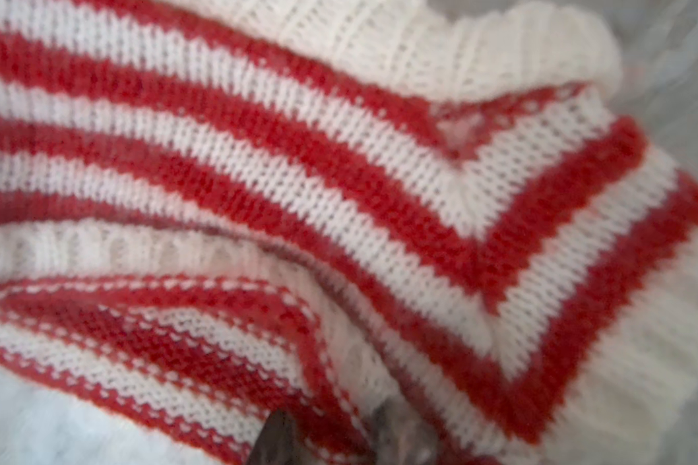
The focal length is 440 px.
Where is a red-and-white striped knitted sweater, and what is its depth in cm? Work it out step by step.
Pixel: (30, 169)
Edge pixels: (162, 431), (278, 44)
Size in pixels = sqrt((278 - 162)^2 + (431 - 44)^2) = 404 px
True size ≈ 7.7 cm
Distance = focal length * true size / size in pixels = 440 * 7.7 / 404 = 8.4 cm
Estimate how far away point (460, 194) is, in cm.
7.9
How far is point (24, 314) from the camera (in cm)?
8.9
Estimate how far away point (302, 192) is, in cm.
8.5
